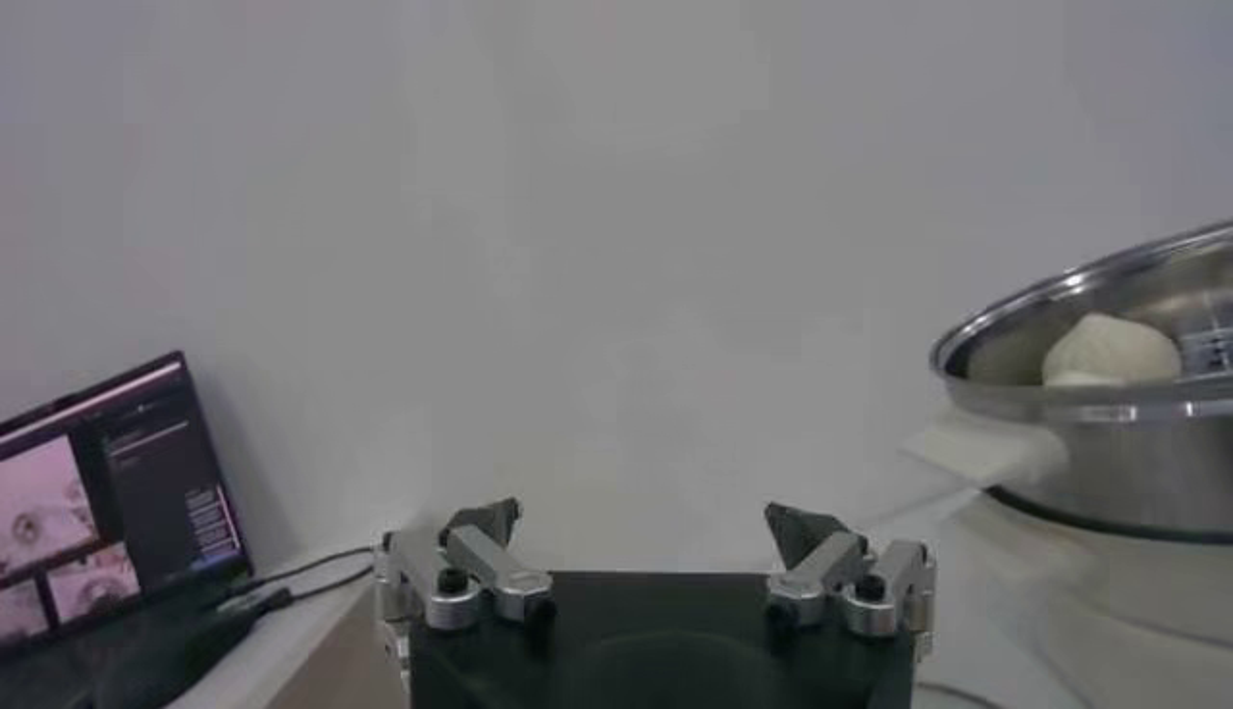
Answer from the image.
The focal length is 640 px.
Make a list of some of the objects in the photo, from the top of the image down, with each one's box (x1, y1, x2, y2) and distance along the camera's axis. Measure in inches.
- stainless steel pot: [907, 222, 1233, 543]; 10.8 in
- white steamed bun: [1042, 314, 1181, 385]; 16.4 in
- black laptop: [0, 353, 250, 709]; 27.1 in

